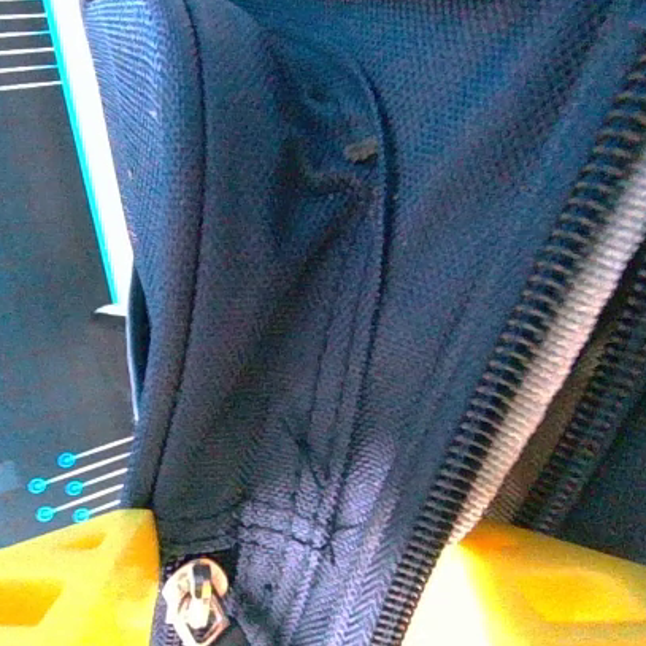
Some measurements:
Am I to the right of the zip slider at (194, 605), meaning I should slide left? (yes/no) yes
